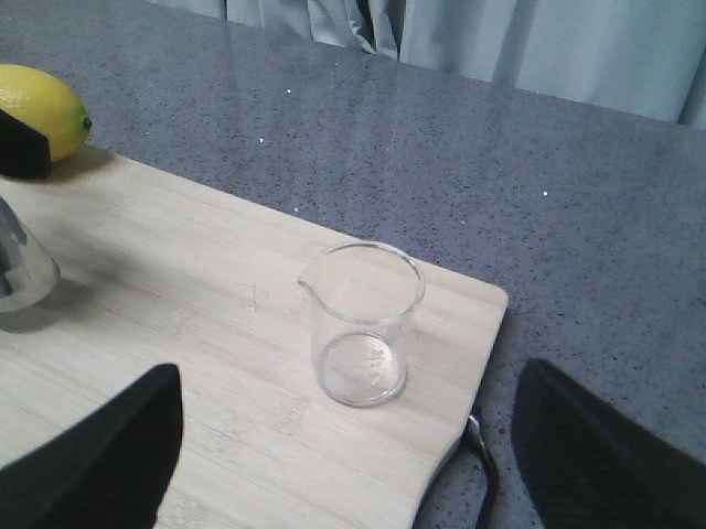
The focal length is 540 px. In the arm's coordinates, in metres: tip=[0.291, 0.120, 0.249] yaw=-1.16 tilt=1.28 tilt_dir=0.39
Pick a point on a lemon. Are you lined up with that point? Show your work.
Lemon: at (35, 98)
Spot straight below the gripper: below the image
Error right in the image ≈ -0.189 m
Error up in the image ≈ 0.252 m
Image right, in the arm's axes = (cos(yaw), sin(yaw)) = (cos(-1.16), sin(-1.16)) = (0.399, -0.917)
Image up, in the arm's axes = (-sin(yaw), cos(yaw)) = (0.917, 0.399)
Move = error right × image right + error up × image up = -0.189 × (0.399, -0.917) + 0.252 × (0.917, 0.399) = (0.156, 0.274) m
New position = tip + move = (0.291, 0.120) + (0.156, 0.274) = (0.447, 0.394) m
Distance to move = √(0.156² + 0.274²) = 0.315 m
Lined up (within 0.02 m)? 0.315 ≥ 0.02, so no
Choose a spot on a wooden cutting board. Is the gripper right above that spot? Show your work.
Wooden cutting board: at (180, 270)
Spot straight below the gripper: below the image
Error right in the image ≈ -0.094 m
Error up in the image ≈ 0.164 m
Image right, in the arm's axes = (cos(yaw), sin(yaw)) = (cos(-1.16), sin(-1.16)) = (0.399, -0.917)
Image up, in the arm's axes = (-sin(yaw), cos(yaw)) = (0.917, 0.399)
Move = error right × image right + error up × image up = -0.094 × (0.399, -0.917) + 0.164 × (0.917, 0.399) = (0.113, 0.152) m
New position = tip + move = (0.291, 0.120) + (0.113, 0.152) = (0.404, 0.272) m
Distance to move = √(0.113² + 0.152²) = 0.189 m
Lined up (within 0.02 m)? 0.189 ≥ 0.02, so no
